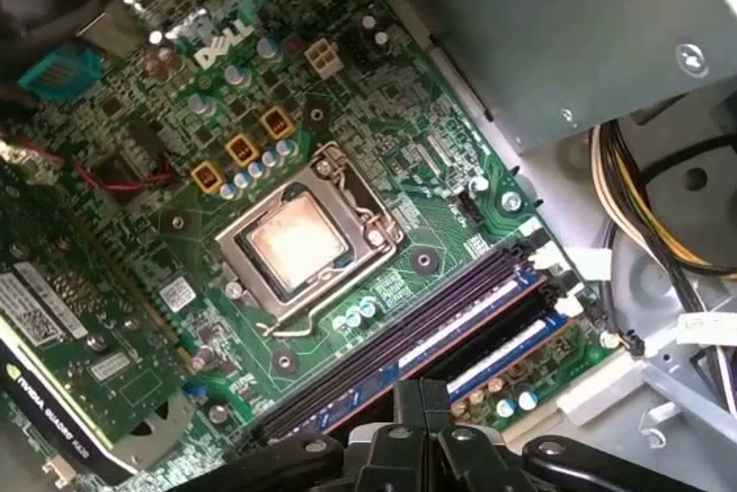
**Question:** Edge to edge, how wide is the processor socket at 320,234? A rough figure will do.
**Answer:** About 3 inches, judging by the image.

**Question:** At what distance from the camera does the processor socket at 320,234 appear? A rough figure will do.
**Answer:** Its depth is about 8 inches.

